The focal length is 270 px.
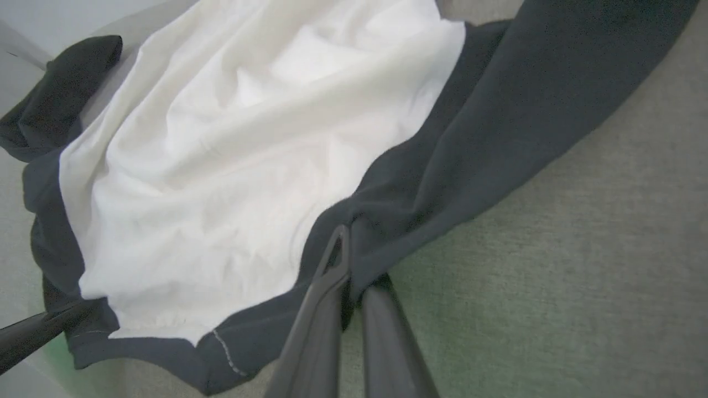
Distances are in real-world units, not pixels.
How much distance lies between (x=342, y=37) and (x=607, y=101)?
153 millimetres

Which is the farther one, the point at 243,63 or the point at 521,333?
the point at 243,63

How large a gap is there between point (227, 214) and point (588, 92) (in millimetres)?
198

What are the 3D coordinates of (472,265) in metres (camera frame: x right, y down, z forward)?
(0.052, 0.029, 0.117)

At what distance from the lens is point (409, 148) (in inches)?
5.44

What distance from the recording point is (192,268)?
0.158m

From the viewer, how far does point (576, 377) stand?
0.095 meters

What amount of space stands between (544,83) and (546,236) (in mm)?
72

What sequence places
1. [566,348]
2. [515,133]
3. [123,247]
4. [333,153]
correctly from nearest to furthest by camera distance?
1. [566,348]
2. [515,133]
3. [333,153]
4. [123,247]

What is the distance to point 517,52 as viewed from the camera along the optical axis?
12.9 centimetres

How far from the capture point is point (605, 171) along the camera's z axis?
0.377 feet

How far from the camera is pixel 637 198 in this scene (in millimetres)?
108

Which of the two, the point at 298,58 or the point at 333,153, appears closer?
the point at 333,153

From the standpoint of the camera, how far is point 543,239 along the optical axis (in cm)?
11.3

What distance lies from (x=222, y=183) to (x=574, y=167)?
18.5 cm

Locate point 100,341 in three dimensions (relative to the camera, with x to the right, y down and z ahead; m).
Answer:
(-0.163, 0.093, 0.169)

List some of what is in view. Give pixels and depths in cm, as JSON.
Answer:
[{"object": "black cloth", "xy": [497, 110], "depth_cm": 12.7}]

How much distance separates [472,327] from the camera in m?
0.110
